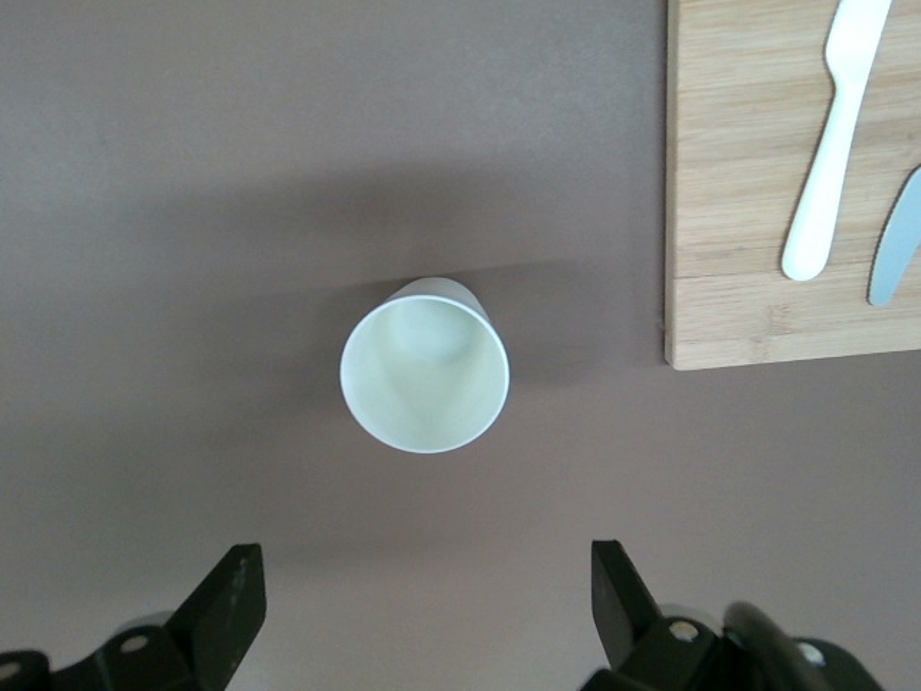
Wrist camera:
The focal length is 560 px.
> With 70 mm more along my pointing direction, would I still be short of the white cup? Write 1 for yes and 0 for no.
1
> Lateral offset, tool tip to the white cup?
10 mm left
